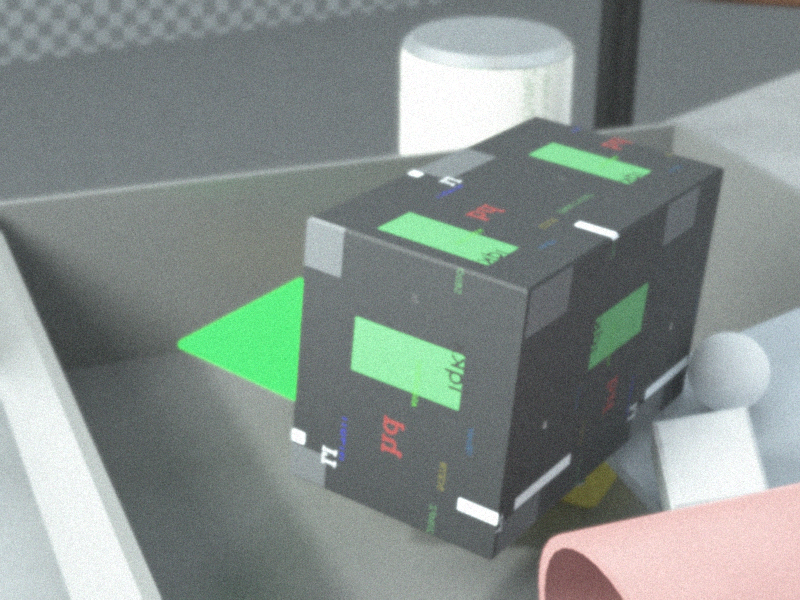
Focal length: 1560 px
depth at the box @ (497, 326):
15.1 inches
nearer to lens (the block @ (706, 458) / the spot at pixel (528, 548)):
the block @ (706, 458)
spatial distance the block @ (706, 458) to the box @ (497, 326):
3.4 inches
closer to camera (the spot at pixel (4, 18) vs the ball @ (728, 371)):
the ball @ (728, 371)
farthest of the spot at pixel (174, 144) and the spot at pixel (469, 415):
the spot at pixel (174, 144)
